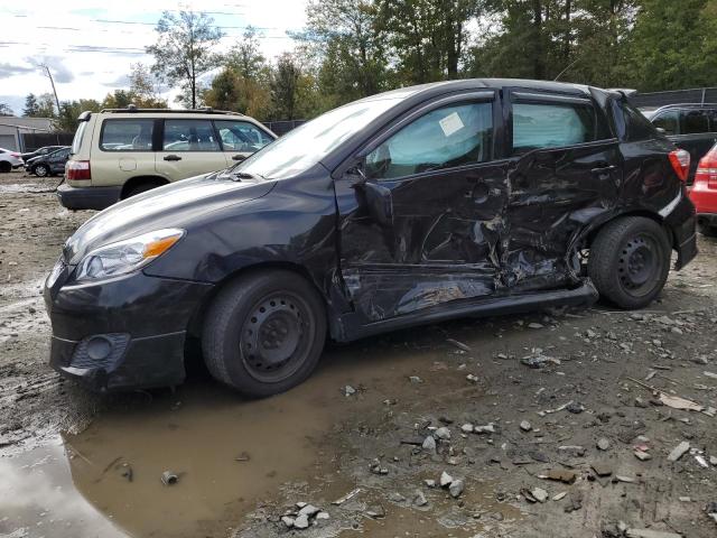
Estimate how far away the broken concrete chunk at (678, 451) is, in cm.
279.9
